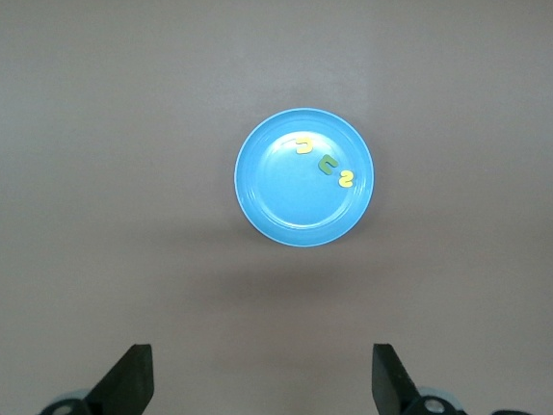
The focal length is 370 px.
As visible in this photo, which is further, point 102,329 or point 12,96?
point 102,329

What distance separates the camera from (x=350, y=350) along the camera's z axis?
1.939 feet

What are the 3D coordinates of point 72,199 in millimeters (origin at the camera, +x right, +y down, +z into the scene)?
(-305, -11, 564)

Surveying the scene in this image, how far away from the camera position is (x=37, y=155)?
555mm

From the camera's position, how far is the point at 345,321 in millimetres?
584

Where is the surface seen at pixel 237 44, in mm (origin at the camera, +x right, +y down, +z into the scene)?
(-55, -229, 527)

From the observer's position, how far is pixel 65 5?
524mm

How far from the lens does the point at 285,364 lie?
597 millimetres

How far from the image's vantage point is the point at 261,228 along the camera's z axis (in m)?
0.543

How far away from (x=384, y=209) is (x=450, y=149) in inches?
5.10

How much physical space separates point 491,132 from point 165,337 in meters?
0.589

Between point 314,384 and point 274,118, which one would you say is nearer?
point 274,118

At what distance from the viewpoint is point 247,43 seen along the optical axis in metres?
0.526

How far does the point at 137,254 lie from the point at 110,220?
0.065 meters

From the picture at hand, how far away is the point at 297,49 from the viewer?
1.727 feet

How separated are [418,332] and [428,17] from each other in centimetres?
47.1

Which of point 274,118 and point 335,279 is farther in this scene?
point 335,279

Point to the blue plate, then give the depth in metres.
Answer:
(282,199), 0.549 metres
